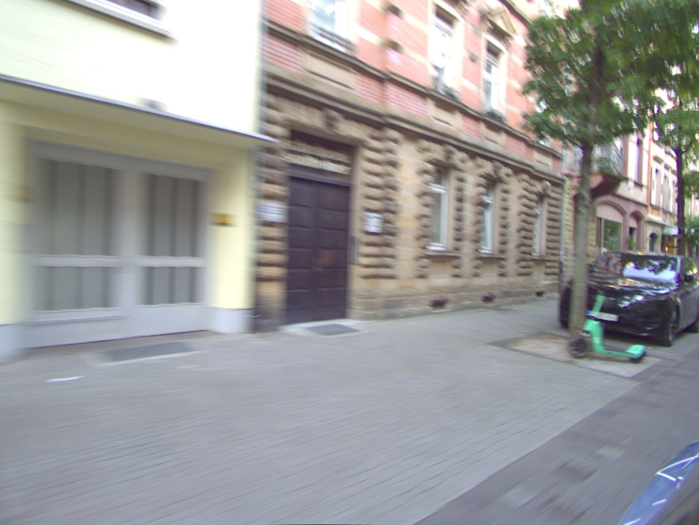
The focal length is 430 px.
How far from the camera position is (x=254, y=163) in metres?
7.00

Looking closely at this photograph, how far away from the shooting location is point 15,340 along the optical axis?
4.94m

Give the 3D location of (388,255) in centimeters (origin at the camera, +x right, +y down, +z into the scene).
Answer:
(80, -14, 919)

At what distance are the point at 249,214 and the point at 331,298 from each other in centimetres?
262

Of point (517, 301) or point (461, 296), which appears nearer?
point (461, 296)

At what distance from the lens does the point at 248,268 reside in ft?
22.9

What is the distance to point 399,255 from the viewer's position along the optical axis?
9.57m

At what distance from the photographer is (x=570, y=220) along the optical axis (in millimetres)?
16388

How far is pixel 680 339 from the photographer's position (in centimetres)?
930

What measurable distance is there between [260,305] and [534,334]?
5.26 meters

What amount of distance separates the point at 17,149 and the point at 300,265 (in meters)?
4.58

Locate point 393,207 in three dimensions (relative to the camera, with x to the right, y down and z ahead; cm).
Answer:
(92, -111, 916)

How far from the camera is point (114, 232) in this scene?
19.5 ft

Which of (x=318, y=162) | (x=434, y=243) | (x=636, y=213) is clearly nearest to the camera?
(x=318, y=162)

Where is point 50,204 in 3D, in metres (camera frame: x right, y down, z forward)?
(-3.90, -0.73, 5.41)

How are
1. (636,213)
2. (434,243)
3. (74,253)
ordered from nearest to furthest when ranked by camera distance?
(74,253), (434,243), (636,213)

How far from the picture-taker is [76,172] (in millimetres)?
5567

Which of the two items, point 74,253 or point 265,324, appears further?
point 265,324

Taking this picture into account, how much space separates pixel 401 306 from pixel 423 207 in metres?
2.24

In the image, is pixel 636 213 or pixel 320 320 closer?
pixel 320 320

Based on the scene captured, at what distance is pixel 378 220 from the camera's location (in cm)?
909

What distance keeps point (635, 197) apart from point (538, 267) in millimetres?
11097

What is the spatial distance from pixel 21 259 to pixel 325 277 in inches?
195
